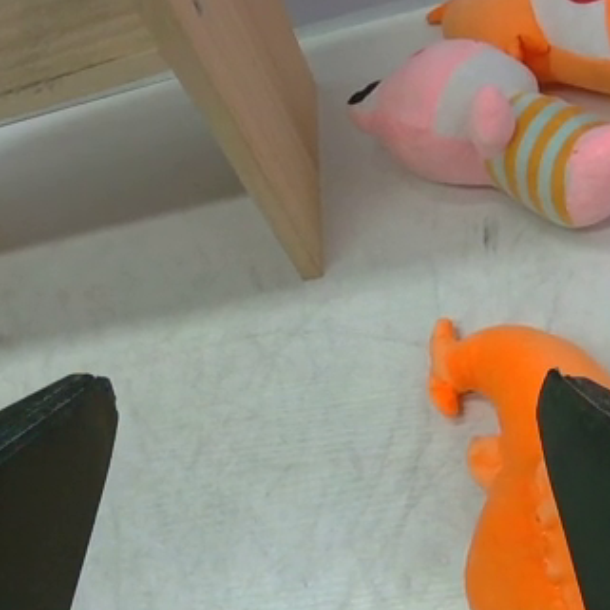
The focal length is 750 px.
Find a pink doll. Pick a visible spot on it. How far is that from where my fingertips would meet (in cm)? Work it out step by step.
Where the fingertips would meet: pixel (311, 380), depth ~ 14.9 cm
Pink doll: pixel (464, 116), depth ~ 46.0 cm
Forward = object depth - fingertip depth = 46.0 - 14.9 = 31.1 cm
Right of the fingertips ~ 8.8 cm
Down from the fingertips ~ -12.3 cm
Straight-line distance = sqrt(forward**2 + right**2 + down**2) = sqrt(31.1**2 + 8.8**2 + (-12.3)**2) = 34.6 cm
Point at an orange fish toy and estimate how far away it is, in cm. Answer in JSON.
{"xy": [523, 591], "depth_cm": 30.9}
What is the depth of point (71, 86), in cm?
37.6
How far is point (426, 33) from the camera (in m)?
0.628
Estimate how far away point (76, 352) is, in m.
0.561
